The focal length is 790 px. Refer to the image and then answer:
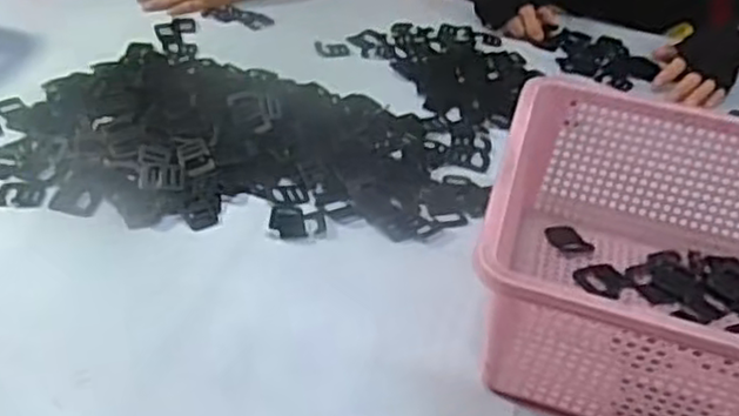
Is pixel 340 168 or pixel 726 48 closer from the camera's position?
pixel 340 168

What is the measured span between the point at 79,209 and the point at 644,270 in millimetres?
506

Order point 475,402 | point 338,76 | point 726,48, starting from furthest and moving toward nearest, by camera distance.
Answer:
point 726,48 > point 338,76 > point 475,402

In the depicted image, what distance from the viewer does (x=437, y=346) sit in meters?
0.63

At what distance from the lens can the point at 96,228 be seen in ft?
2.23

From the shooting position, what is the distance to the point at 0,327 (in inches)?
22.48

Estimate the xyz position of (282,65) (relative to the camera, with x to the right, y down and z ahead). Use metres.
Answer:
(-0.109, -0.174, 0.980)

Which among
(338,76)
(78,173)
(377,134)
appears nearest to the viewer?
(78,173)

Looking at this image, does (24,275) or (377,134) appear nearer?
(24,275)

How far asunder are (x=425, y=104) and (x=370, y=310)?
0.36m

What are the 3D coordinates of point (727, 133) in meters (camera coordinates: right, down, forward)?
(0.297, -0.060, 0.730)

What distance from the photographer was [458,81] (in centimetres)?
100.5

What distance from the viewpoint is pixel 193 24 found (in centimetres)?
104.9

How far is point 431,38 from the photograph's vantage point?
109.8 cm

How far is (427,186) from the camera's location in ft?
2.62

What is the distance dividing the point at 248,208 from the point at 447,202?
0.629 ft

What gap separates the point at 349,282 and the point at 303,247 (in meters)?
0.06

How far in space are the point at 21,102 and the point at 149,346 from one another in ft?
1.27

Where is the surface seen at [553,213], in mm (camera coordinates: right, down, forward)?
(169, 7, 779)

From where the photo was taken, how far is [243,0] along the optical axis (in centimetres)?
113.3

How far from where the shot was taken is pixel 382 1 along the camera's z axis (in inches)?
47.09

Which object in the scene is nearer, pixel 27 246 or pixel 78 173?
pixel 27 246

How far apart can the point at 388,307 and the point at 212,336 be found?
0.15m
